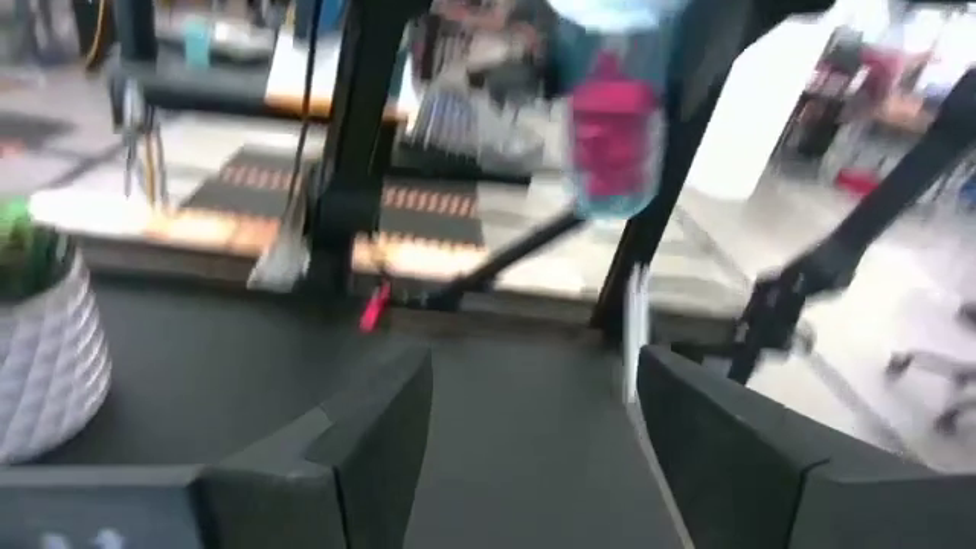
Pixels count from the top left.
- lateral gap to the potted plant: left 32.4 centimeters
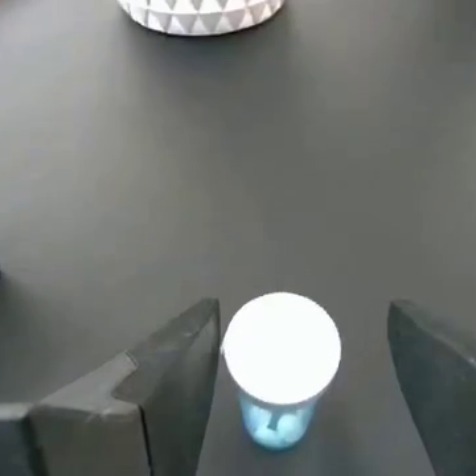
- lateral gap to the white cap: left 0.6 centimeters
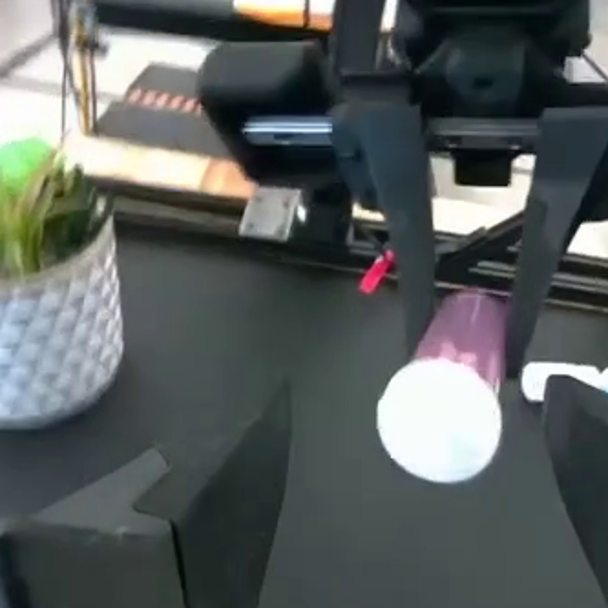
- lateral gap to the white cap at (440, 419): right 0.5 centimeters
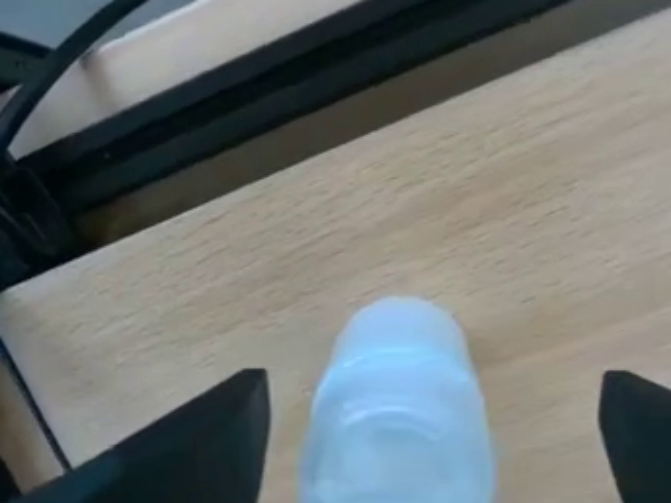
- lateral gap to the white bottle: left 0.7 centimeters
